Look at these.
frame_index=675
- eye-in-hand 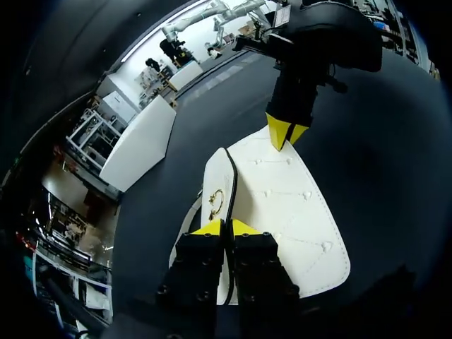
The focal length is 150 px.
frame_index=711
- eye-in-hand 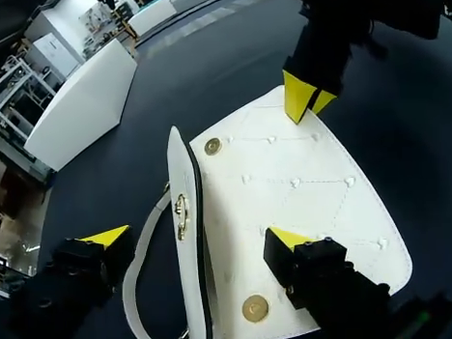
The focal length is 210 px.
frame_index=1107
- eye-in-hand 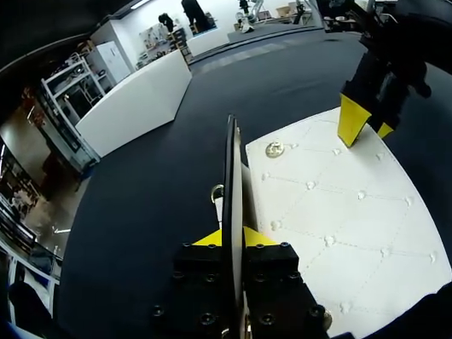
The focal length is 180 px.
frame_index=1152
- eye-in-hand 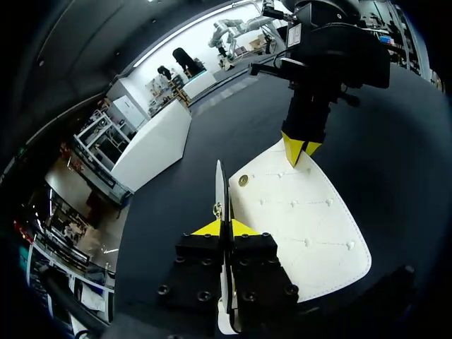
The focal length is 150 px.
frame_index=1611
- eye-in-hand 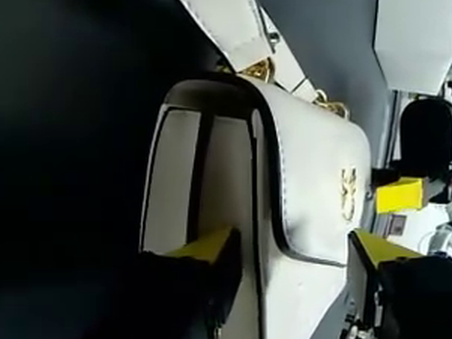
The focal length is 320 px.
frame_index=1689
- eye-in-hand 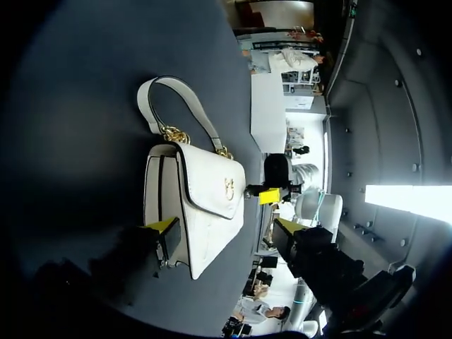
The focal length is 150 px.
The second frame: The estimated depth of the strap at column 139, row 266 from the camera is 0.212 metres.
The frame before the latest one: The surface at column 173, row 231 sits 0.121 metres from the camera.
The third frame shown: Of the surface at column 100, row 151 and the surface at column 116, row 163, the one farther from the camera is the surface at column 100, row 151.
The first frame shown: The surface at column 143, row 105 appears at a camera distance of 4.671 metres.
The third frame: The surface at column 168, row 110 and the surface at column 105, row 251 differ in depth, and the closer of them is the surface at column 105, row 251.
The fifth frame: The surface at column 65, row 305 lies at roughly 0.104 metres from the camera.
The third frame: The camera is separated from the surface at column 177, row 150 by 0.339 metres.
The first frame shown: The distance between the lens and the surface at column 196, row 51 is 3.831 metres.
